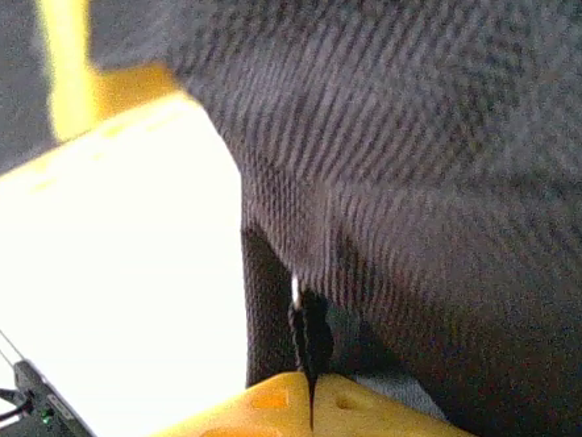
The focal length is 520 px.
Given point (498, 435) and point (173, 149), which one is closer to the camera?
point (498, 435)

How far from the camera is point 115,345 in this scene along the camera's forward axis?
379 millimetres

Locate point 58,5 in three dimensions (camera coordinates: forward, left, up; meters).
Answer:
(0.054, 0.024, 0.022)

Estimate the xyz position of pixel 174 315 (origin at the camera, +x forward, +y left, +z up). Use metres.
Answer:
(0.314, 0.070, -0.058)

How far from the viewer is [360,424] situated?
0.236ft

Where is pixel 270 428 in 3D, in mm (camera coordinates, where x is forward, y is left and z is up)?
(72, 3, -29)

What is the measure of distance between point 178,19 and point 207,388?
27.6cm

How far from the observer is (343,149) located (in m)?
0.059

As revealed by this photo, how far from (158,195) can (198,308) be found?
0.228ft

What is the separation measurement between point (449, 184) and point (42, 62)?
0.045 m

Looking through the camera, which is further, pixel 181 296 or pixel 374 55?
pixel 181 296

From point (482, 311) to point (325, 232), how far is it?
2.2 centimetres

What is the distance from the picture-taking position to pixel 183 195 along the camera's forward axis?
11.20 inches

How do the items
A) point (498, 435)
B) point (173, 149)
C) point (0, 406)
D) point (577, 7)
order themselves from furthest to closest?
point (0, 406), point (173, 149), point (498, 435), point (577, 7)

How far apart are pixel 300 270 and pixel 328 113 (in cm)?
2.8

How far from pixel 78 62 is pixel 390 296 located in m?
0.046

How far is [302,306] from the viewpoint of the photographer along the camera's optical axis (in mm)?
89

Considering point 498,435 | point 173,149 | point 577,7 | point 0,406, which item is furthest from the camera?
point 0,406

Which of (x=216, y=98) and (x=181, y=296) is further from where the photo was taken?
(x=181, y=296)

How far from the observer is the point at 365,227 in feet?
0.208

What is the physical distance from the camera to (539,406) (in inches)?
2.43

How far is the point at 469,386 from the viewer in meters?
0.068

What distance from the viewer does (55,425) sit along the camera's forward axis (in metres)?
0.465
